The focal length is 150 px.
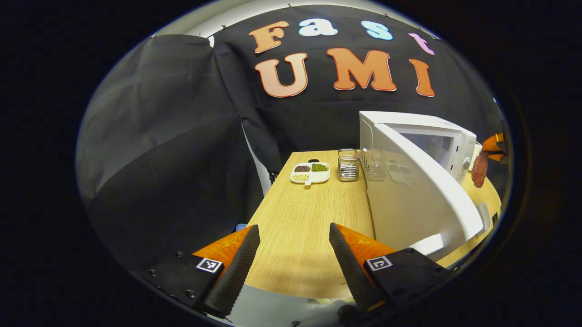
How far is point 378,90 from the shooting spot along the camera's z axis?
582 mm

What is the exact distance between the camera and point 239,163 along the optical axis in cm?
92.2

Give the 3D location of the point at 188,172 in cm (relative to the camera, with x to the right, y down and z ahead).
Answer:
(-45.7, 3.3, 53.1)

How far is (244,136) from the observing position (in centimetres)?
93.7

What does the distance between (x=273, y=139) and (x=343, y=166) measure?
0.639 metres

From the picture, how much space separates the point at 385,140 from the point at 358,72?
613mm

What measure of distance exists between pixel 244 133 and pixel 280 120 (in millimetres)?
272

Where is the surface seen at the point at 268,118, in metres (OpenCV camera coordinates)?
(-0.151, -0.364, 0.914)

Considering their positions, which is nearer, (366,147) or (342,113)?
(366,147)

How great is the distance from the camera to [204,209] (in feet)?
2.070

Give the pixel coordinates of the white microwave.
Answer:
(436, 136)

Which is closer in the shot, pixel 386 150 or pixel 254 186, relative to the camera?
pixel 386 150

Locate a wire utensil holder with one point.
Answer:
(348,164)

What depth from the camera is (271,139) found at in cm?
102.1

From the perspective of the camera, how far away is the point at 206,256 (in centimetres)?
7.0

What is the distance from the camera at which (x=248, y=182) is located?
41.12 inches

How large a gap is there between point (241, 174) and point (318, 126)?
2.019ft

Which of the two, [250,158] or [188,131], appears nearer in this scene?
[188,131]

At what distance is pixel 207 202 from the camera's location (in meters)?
0.655
